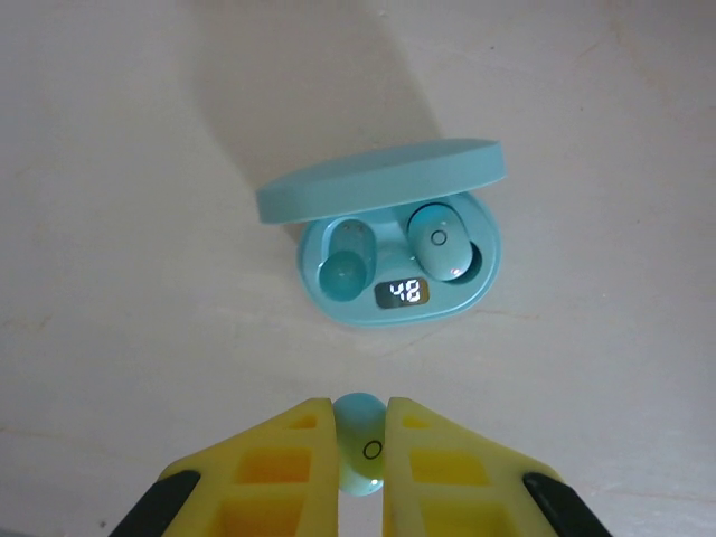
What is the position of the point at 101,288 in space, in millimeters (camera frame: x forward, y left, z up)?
(162, 94, -7)

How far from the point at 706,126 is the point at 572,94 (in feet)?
0.126

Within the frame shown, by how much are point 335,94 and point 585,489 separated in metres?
0.161

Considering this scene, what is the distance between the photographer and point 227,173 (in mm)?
145

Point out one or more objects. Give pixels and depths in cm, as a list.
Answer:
- blue charging case (336, 297): 13.2 cm
- pale blue earbud (360, 445): 8.4 cm

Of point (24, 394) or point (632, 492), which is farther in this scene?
point (24, 394)

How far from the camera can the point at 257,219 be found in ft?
0.484

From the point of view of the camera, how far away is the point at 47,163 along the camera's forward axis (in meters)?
0.152

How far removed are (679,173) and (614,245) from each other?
26 millimetres

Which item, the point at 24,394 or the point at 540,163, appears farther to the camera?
the point at 24,394

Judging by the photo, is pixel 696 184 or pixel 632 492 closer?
pixel 696 184

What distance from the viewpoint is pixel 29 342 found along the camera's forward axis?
0.172 m

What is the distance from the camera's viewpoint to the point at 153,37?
0.450ft

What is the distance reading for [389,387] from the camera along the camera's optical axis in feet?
0.513

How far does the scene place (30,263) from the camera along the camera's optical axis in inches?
6.42

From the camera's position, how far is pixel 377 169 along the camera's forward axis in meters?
0.088

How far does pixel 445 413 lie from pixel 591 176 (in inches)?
3.61

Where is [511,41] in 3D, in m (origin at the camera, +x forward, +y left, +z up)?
(0.124, -0.045, 0.065)
